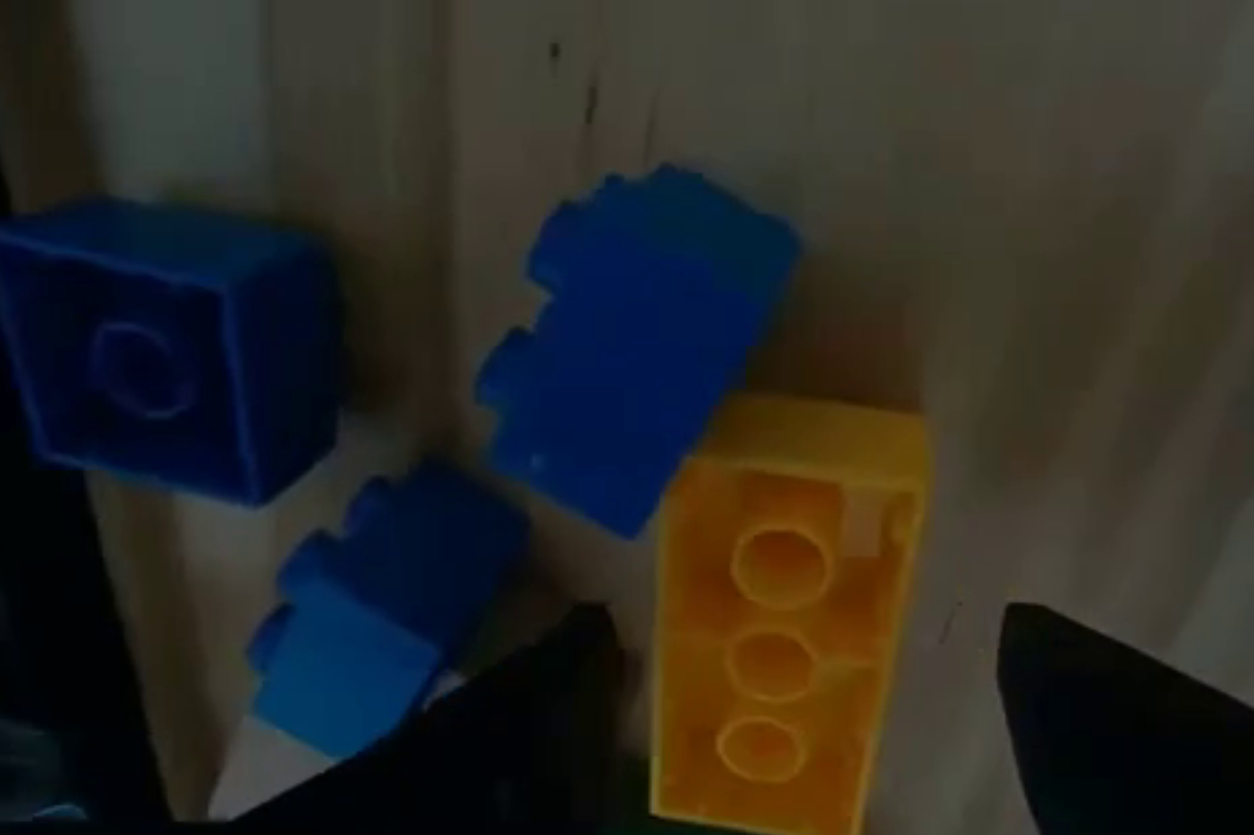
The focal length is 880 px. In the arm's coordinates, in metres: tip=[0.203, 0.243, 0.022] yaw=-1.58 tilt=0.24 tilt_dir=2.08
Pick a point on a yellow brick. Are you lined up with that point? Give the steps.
Yellow brick: at (782, 649)
Going straight down, the gripper lands at: (835, 633)
Gap right in the picture ≈ -0.008 m
Gap up in the picture ≈ -0.005 m
Picture right, in the arm's axes = (cos(yaw), sin(yaw)) = (cos(-1.58), sin(-1.58)) = (-0.009, -1.000)
Picture up, in the arm's axes = (-sin(yaw), cos(yaw)) = (1.000, -0.009)
Move = gap right · picture right + gap up · picture up = -0.008 · (-0.009, -1.000) + (-0.005) · (1.000, -0.009) = (-0.005, 0.008) m
Goal = tip + move = (0.203, 0.243) + (-0.005, 0.008) = (0.198, 0.251) m
Distance to move = √((-0.005)² + 0.008²) = 0.009 m
Lined up (within 0.02 m)? 0.009 < 0.02, so yes
